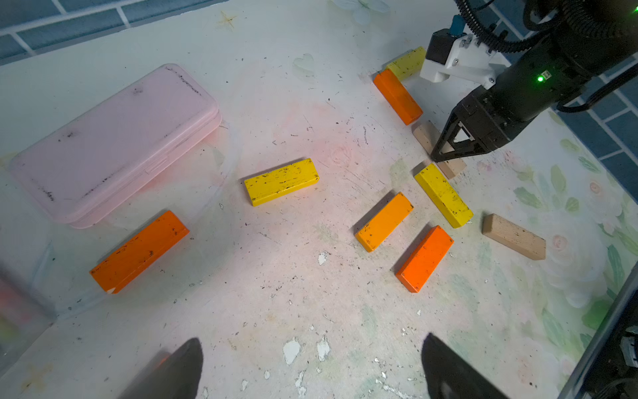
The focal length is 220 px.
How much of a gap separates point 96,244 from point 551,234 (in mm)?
610

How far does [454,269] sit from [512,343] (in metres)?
0.112

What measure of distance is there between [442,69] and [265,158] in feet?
0.759

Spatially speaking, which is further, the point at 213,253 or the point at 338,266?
the point at 338,266

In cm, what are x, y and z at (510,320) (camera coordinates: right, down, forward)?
(26.5, 13.4, 29.8)

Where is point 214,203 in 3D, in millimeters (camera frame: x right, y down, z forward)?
(-116, -9, 266)

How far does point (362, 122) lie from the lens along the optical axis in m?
0.335

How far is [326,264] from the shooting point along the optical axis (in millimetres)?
271

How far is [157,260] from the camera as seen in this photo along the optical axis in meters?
0.241

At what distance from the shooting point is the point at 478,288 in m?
0.300

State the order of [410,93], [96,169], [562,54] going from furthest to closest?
1. [410,93]
2. [96,169]
3. [562,54]

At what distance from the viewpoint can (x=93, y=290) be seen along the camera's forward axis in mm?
224

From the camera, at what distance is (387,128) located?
0.341 meters

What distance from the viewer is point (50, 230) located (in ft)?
0.756

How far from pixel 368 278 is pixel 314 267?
6.9cm

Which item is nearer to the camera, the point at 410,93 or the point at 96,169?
the point at 96,169

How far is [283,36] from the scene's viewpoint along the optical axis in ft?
1.155

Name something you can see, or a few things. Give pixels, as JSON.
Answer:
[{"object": "chalk pack", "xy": [13, 321]}]
